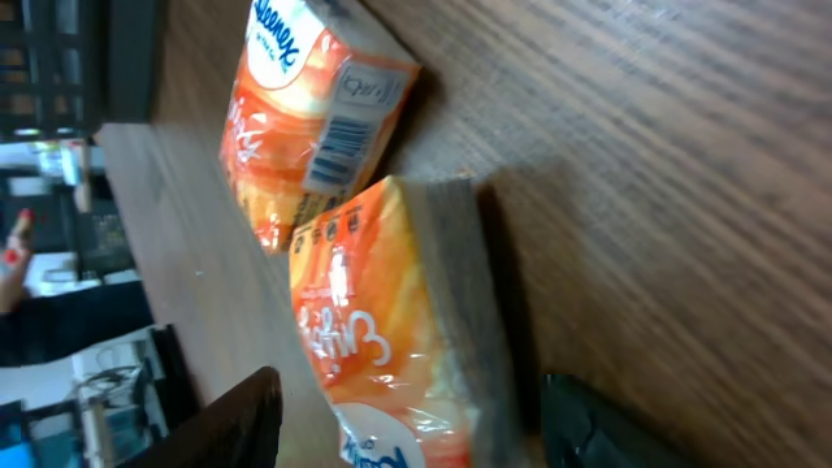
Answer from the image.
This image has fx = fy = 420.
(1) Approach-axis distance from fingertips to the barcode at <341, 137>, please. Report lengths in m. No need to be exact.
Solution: 0.04 m or so.
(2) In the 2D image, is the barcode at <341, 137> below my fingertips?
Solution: No.
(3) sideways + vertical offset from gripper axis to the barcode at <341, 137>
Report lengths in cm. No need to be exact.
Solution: Shift 2 cm left and 5 cm up.
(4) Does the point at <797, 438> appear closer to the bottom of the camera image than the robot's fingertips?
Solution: Yes.
